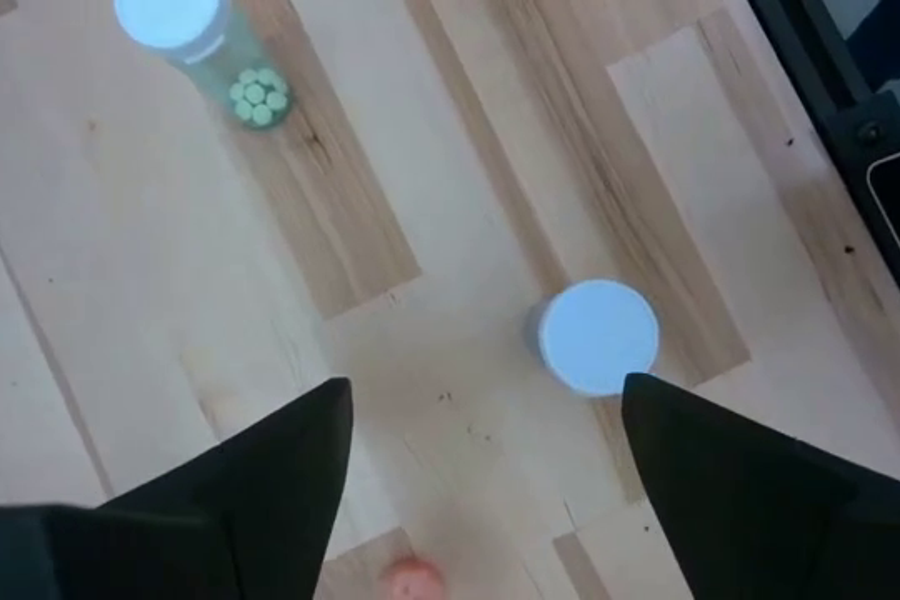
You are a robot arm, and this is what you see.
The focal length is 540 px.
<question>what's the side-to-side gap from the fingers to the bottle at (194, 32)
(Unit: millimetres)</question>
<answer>left by 69 mm</answer>
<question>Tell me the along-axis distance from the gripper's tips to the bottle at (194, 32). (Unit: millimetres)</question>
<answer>47 mm</answer>
